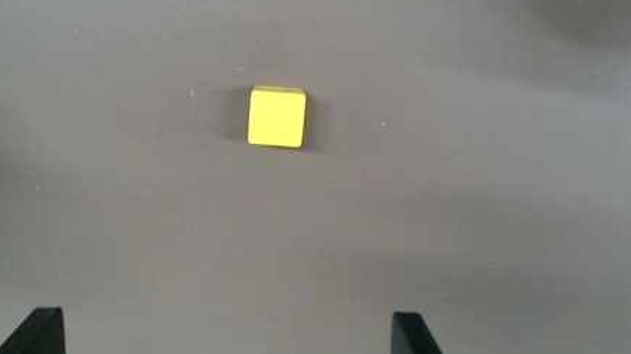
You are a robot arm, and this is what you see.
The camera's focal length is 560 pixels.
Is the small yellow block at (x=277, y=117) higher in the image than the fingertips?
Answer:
yes
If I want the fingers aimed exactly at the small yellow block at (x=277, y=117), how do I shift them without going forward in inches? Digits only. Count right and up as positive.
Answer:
0.8, 1.0
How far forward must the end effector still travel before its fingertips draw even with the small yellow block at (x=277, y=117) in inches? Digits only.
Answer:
13.9
